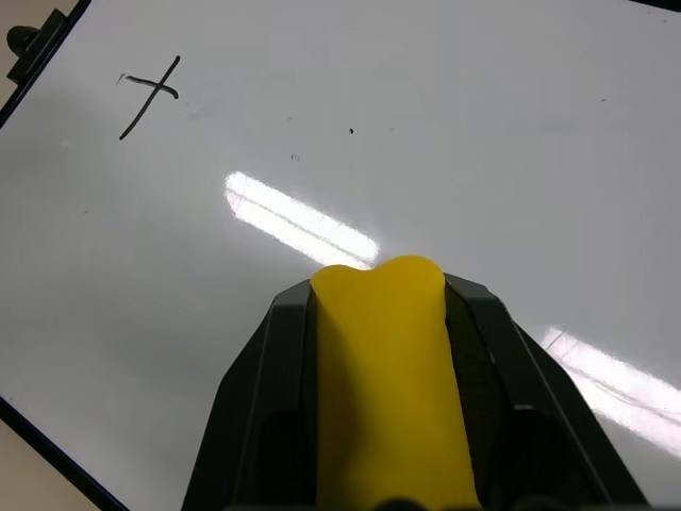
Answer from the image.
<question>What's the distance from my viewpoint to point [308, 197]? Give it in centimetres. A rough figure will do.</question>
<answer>13</answer>
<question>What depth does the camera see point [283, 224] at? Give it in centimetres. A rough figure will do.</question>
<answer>13</answer>
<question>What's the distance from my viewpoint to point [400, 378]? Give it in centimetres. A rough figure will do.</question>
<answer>8</answer>
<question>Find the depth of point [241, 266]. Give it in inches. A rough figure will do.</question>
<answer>5</answer>
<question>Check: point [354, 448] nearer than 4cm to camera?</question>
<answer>No</answer>
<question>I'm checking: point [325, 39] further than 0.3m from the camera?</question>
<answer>No</answer>
